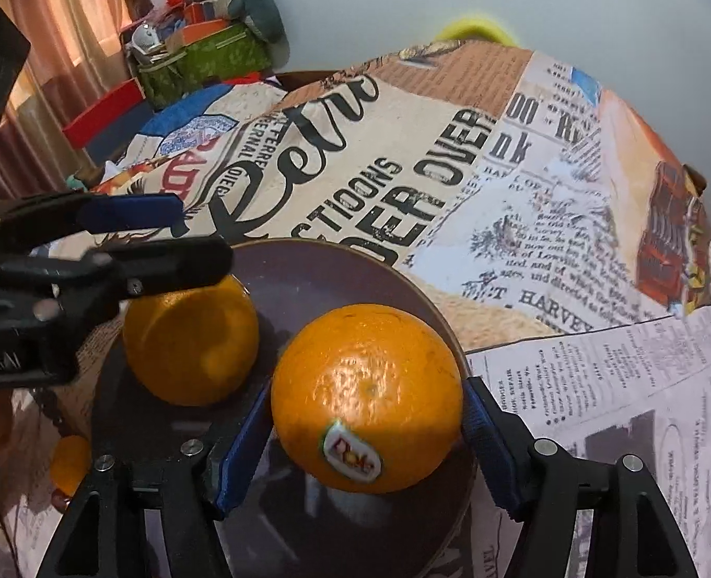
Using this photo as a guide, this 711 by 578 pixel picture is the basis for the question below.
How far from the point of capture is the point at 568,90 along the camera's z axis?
0.29 meters

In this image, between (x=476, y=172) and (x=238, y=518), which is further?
(x=476, y=172)

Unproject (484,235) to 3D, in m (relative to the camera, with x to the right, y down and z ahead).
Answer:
(0.084, -0.036, 0.199)

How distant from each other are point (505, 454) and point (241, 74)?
1.64 meters

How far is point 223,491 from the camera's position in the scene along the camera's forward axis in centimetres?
6.0

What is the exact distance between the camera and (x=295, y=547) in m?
0.10

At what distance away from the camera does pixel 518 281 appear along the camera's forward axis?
165 millimetres

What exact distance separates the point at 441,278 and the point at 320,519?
14.0 cm

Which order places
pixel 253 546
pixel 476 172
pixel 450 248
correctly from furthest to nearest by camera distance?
pixel 476 172 > pixel 450 248 > pixel 253 546

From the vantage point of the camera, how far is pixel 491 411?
8.4 centimetres

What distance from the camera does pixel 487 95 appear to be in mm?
289

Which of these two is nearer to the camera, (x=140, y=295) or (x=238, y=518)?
(x=140, y=295)

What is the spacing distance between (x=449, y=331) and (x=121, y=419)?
17.5 centimetres

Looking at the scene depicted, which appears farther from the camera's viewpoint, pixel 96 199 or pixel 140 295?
pixel 96 199

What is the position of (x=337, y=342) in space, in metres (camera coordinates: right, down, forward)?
(-0.005, 0.016, 0.096)

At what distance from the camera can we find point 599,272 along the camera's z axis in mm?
163

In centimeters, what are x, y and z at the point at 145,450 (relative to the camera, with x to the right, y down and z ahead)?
(-11.0, 8.1, 12.5)

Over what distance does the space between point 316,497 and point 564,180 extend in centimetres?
29.6

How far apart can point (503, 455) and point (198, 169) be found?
301 millimetres

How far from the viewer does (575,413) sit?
0.380ft

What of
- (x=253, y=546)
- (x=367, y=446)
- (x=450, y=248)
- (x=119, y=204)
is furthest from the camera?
(x=450, y=248)

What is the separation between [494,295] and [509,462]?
113 mm

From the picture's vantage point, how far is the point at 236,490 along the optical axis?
0.217 ft
